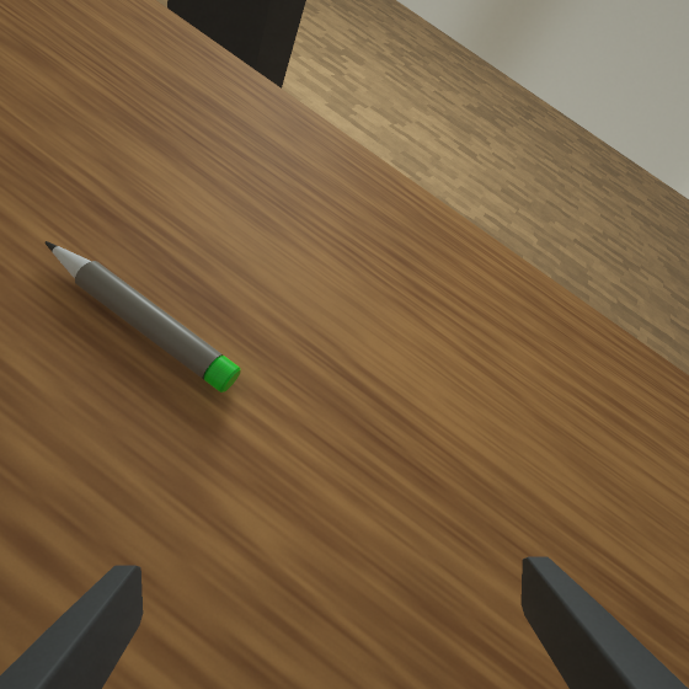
Question: Is the robot's tool lined up with the marker, allowing 5 centimetres of error? Return JSON.
Answer: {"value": false}

Question: Is the robot's tool lined up with the point at (389,380), allowing 1.5 centimetres of error? Return JSON.
Answer: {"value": false}

Question: Is the robot's tool lined up with the point at (518,491), allowing 5.1 centimetres of error? Return JSON.
Answer: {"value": false}

